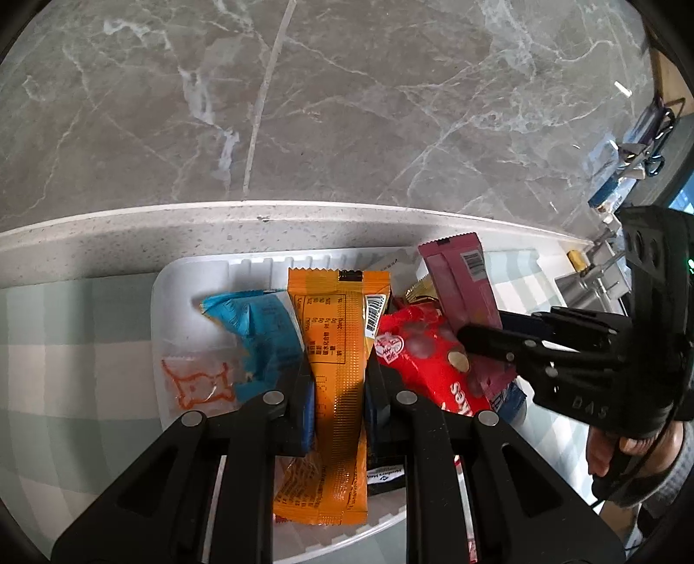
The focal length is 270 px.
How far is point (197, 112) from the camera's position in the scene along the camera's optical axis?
100 mm

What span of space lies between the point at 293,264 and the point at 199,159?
9.8cm

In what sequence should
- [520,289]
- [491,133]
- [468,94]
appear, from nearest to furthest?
[468,94]
[491,133]
[520,289]

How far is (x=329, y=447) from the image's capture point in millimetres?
86

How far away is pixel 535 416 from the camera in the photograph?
220 millimetres

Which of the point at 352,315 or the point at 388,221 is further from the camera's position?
the point at 388,221

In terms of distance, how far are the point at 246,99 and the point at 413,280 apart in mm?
172

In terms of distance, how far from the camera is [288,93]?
0.358ft

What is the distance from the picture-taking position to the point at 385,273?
113mm

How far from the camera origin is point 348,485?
82 mm

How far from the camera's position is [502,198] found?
25.5 cm

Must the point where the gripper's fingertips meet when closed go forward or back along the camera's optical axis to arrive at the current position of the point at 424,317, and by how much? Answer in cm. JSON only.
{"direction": "forward", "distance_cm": 3.2}

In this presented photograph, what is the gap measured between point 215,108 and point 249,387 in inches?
5.63

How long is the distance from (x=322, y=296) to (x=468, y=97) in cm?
16.0

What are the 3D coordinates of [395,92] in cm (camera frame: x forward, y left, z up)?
(12.3, -3.2, 10.6)

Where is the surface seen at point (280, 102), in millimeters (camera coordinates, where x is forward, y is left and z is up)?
(113, 30, 90)

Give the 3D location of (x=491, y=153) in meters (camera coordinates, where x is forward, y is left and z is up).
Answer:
(0.187, -0.133, 0.109)

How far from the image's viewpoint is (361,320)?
4.04 inches

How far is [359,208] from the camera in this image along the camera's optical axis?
7.93 inches

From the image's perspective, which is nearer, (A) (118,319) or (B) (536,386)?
(B) (536,386)

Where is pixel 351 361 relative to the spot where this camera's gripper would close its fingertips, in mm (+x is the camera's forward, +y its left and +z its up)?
(-36, -5, 5)

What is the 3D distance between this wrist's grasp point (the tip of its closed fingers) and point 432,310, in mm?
74

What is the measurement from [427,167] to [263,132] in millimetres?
125

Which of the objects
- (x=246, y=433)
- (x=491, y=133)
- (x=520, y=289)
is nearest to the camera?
(x=246, y=433)

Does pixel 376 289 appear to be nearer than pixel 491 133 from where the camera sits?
Yes

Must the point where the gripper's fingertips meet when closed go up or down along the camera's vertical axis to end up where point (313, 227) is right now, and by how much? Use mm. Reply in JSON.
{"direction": "up", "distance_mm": 71}

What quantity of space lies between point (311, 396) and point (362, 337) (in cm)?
2.9
